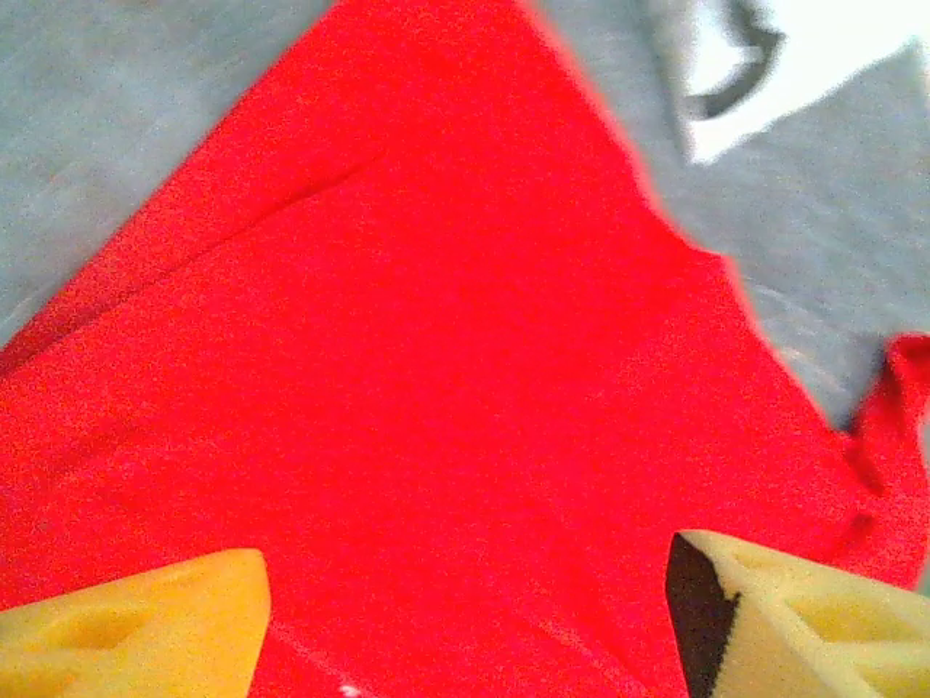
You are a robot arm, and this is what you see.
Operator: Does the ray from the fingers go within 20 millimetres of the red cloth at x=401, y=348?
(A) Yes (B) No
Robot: B
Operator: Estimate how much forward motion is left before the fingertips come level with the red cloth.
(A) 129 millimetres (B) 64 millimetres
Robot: A
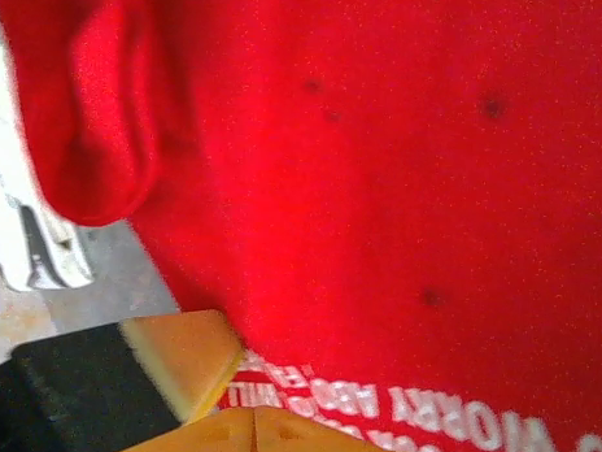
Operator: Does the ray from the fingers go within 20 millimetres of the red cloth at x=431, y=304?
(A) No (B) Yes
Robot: A
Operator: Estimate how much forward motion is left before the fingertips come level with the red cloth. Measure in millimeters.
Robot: 15 millimetres
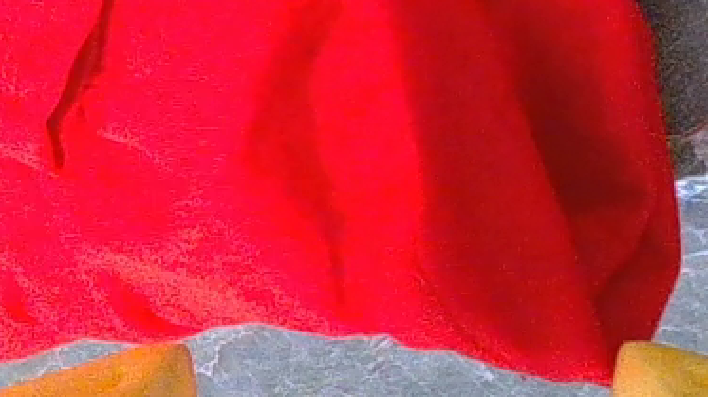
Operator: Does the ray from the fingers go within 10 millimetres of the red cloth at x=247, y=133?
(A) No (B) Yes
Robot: A
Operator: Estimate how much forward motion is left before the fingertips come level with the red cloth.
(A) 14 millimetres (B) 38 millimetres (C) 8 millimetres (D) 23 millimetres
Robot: B
